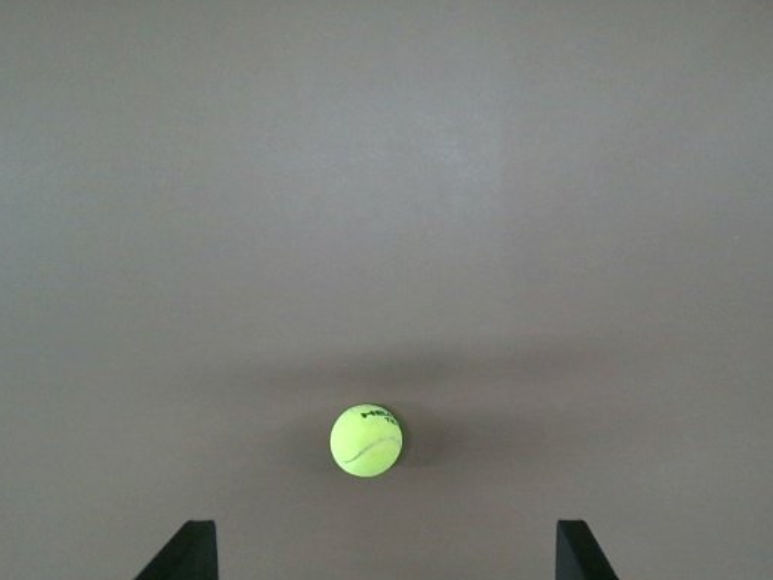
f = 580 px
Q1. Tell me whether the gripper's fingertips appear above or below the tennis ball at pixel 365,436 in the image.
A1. below

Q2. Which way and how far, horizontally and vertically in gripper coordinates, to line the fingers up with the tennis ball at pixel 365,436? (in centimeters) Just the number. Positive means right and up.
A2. (-4.5, -8.4)

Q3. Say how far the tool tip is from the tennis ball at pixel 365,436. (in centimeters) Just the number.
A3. 37.5

